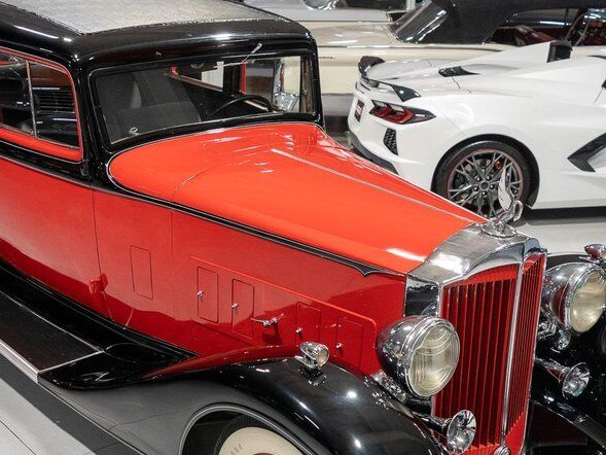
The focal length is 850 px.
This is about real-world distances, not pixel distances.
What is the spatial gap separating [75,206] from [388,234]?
4.62 ft

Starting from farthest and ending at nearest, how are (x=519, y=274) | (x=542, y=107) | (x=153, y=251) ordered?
(x=542, y=107), (x=153, y=251), (x=519, y=274)

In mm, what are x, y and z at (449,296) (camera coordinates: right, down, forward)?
(435, 209, 2550)

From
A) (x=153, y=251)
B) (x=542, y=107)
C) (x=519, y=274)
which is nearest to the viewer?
(x=519, y=274)

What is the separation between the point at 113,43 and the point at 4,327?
1319mm

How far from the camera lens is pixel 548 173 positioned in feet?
20.3

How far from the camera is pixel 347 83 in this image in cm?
821

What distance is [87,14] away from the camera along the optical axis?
11.9ft

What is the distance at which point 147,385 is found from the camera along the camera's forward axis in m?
2.79

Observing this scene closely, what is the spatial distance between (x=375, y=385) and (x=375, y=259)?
1.30 feet

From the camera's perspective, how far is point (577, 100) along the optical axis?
619 cm

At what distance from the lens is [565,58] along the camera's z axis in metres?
6.85

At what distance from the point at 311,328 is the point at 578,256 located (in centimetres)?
113

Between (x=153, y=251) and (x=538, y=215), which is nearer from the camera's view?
(x=153, y=251)

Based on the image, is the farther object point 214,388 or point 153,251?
point 153,251

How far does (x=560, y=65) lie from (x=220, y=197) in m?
4.15

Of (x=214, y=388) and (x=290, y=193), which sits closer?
(x=214, y=388)

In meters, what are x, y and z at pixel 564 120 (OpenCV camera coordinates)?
(1.84, -0.74, 6.13)

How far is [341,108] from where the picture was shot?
9455 mm

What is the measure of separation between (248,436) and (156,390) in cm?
42

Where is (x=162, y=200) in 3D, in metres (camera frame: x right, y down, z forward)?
(-0.52, -0.10, 3.10)

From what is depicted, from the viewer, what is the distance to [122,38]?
3.35 meters

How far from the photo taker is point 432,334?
2.41 meters
